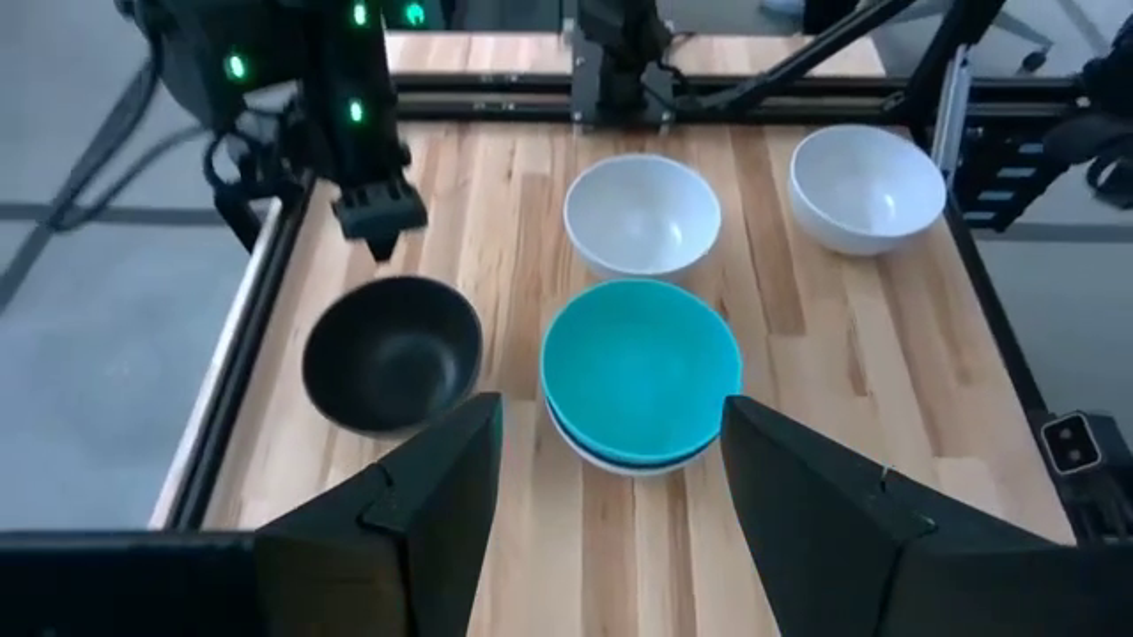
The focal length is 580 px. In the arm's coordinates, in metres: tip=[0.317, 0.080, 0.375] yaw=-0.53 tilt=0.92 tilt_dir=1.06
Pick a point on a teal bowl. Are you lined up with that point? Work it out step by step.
Teal bowl: at (643, 361)
Spot straight below the gripper: (599, 623)
Gap right in the image: about 0.043 m
Gap up in the image: about 0.193 m
Image right, in the arm's axes = (cos(yaw), sin(yaw)) = (cos(-0.53), sin(-0.53)) = (0.863, -0.506)
Image up, in the arm's axes = (-sin(yaw), cos(yaw)) = (0.506, 0.863)
Move = gap right * image right + gap up * image up = 0.043 * (0.863, -0.506) + 0.193 * (0.506, 0.863) = (0.135, 0.145) m
New position = tip + move = (0.317, 0.080) + (0.135, 0.145) = (0.452, 0.225) m
Length of the move = sqrt(0.135^2 + 0.145^2) = 0.198 m
Lined up (within 0.02 m)? 0.198 >= 0.02, so no
